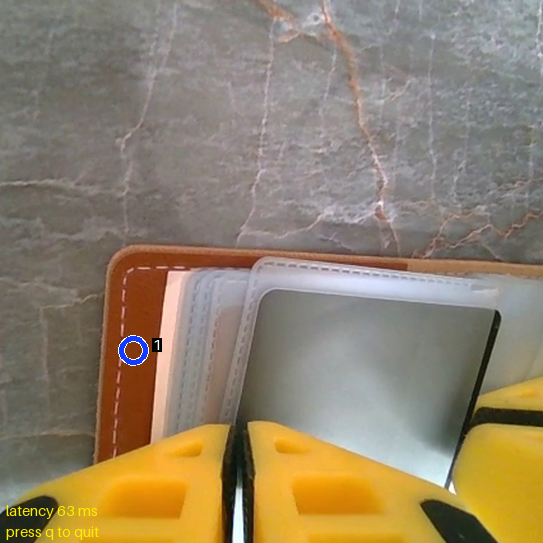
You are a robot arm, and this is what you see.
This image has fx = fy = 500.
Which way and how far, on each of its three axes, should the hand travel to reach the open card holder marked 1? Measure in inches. 0.7 inches to the left, then 0.8 inches up, then 0.1 inches forward
